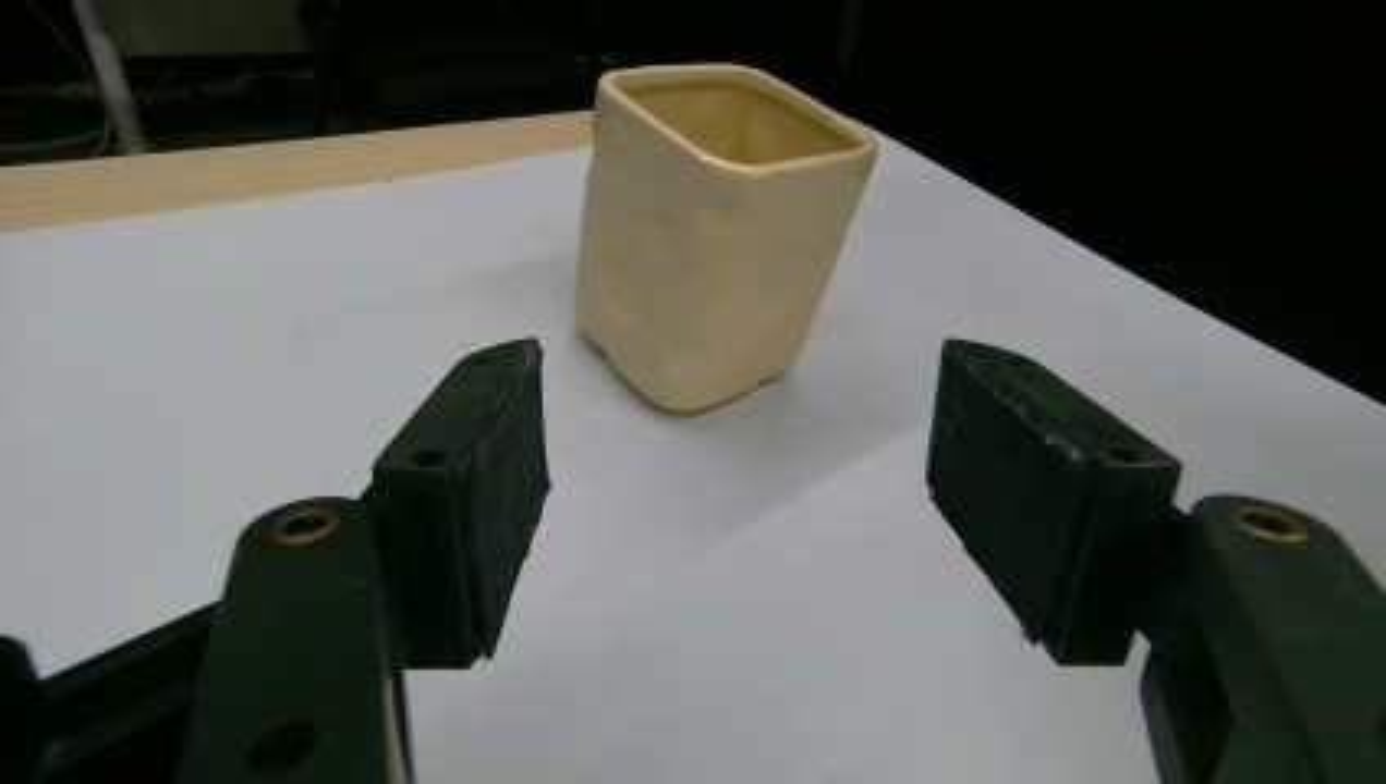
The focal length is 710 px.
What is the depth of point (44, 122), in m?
1.527
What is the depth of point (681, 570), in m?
0.235
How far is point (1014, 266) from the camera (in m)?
0.451
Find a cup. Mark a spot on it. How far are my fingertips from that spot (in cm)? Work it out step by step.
Where the fingertips would meet: at (753, 439), depth ≈ 11.4 cm
Cup: at (730, 171), depth ≈ 21.5 cm
Ahead = object depth − fingertip depth = 21.5 − 11.4 = 10.1 cm
Right of the fingertips ≈ 0.2 cm
Down from the fingertips ≈ -7.4 cm
Distance = √(ahead² + right² + down²) = √(10.1² + 0.2² + (-7.4)²) = 12.5 cm
